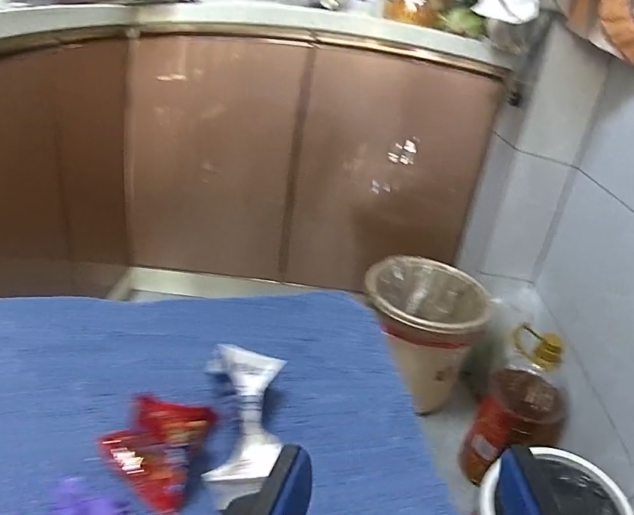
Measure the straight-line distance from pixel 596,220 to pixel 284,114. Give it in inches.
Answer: About 28.7 inches, straight-line.
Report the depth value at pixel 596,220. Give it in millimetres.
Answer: Looks like 769 millimetres.
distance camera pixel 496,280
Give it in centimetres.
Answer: About 103.1 centimetres from the camera.
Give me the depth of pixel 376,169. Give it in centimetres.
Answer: Maybe 112.5 centimetres.
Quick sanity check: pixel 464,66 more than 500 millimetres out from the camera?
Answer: Yes
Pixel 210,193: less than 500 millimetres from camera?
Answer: No
